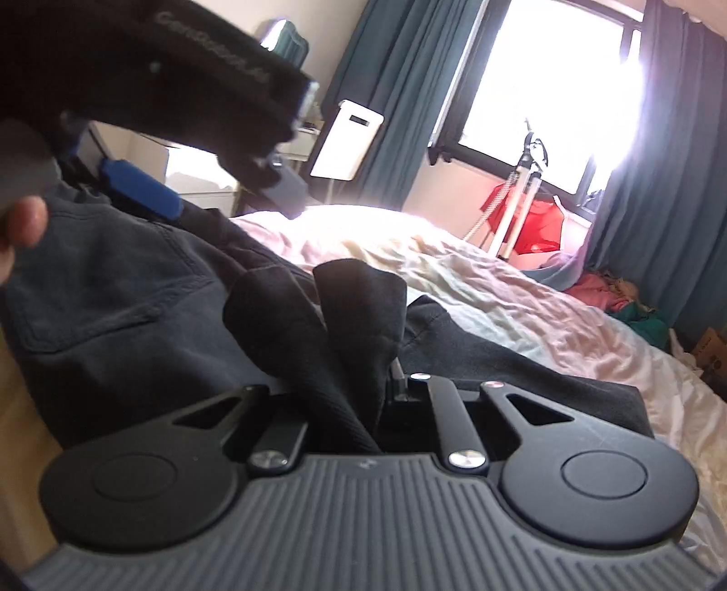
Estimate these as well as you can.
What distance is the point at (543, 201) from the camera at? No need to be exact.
Approximately 1.3 metres.
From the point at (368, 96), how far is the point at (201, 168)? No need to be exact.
Approximately 1.2 metres.
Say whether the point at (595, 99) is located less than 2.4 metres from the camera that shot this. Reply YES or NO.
YES.
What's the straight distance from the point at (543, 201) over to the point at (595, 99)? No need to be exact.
Approximately 0.9 metres.
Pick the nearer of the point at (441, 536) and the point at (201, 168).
The point at (441, 536).
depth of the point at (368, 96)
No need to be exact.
Approximately 1.9 metres.
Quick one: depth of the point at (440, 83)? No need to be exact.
Approximately 1.7 metres.
